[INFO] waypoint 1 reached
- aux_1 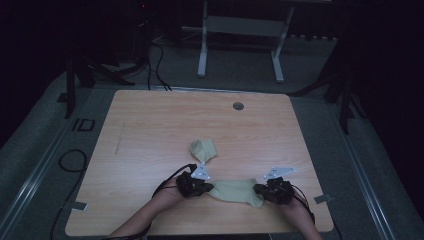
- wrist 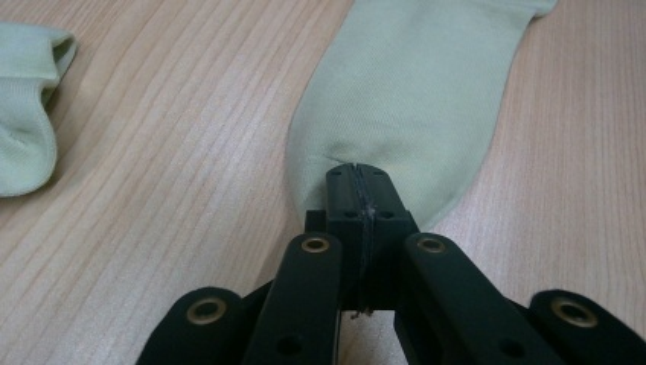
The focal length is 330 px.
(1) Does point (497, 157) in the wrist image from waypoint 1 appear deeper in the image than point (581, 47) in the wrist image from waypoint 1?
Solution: no
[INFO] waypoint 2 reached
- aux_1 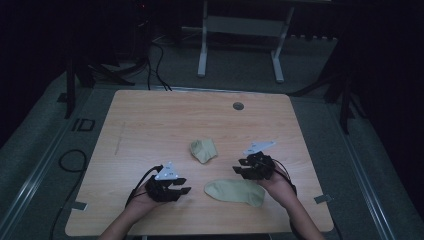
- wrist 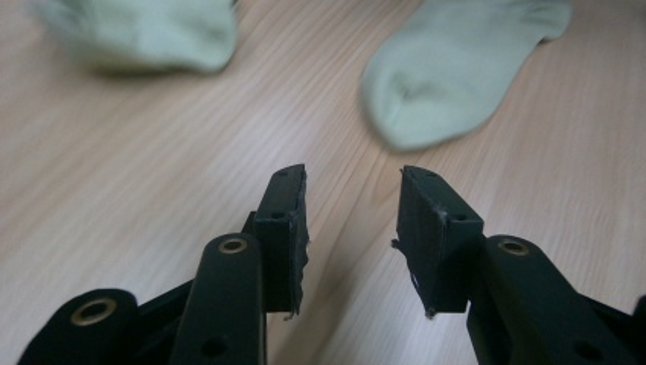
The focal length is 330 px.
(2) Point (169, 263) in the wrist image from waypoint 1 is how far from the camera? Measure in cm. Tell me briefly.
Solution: 10.3 centimetres or so.
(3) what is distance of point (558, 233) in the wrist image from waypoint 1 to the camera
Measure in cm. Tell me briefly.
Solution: About 11.5 centimetres.
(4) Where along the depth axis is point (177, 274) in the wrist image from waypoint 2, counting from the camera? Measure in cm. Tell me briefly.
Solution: 12.3 centimetres from the camera.
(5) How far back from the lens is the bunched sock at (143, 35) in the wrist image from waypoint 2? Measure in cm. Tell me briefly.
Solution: 17.5 centimetres, roughly.
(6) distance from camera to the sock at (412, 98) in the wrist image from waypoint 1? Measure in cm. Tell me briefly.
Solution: Around 13.2 centimetres.
